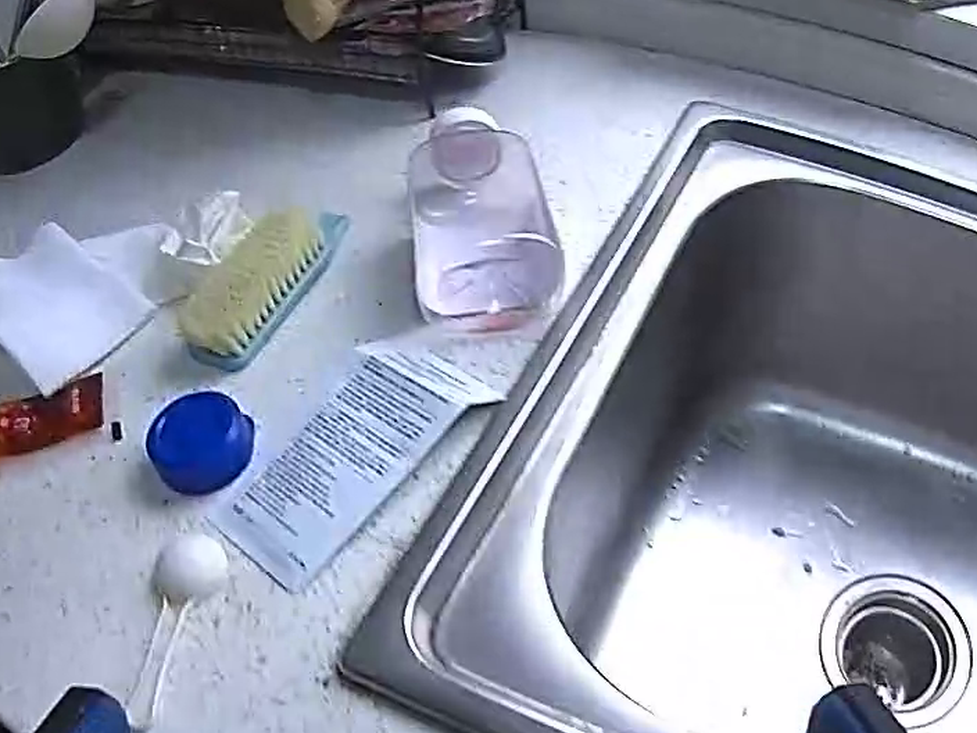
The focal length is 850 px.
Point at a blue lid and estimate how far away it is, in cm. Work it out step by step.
Position in the image: (199, 442)
Edge pixels: (158, 474), (241, 411)
Size in pixels = √((241 − 158)² + (474 − 411)²) = 104 px
Actual size ≈ 4.3 cm
Depth = focal length × actual size ÷ size in pixels = 850 × 4.3 ÷ 104 = 35.1 cm
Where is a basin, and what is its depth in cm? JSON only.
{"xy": [899, 424], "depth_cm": 53.3}
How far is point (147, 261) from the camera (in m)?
0.427
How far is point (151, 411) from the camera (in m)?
0.368
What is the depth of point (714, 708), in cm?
45.3
